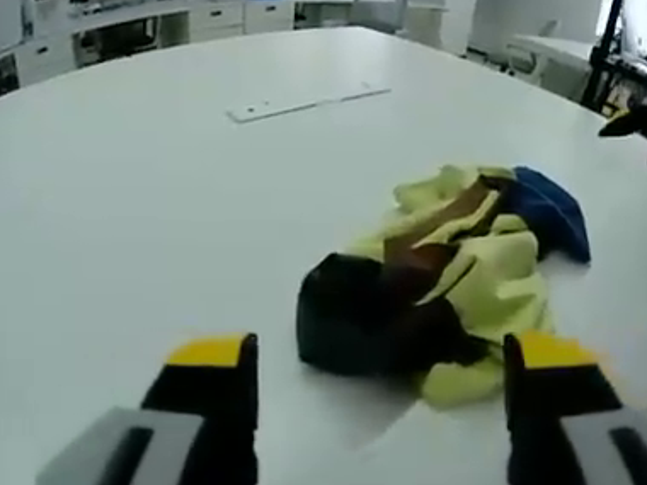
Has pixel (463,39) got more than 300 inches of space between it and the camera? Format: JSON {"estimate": false}
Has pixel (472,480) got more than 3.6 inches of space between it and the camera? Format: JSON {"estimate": true}
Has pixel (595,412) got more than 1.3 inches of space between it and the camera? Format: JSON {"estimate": true}
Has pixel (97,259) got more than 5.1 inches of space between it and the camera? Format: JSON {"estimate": true}
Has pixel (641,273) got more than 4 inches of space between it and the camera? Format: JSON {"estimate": true}
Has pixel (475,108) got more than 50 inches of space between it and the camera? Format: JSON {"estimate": false}
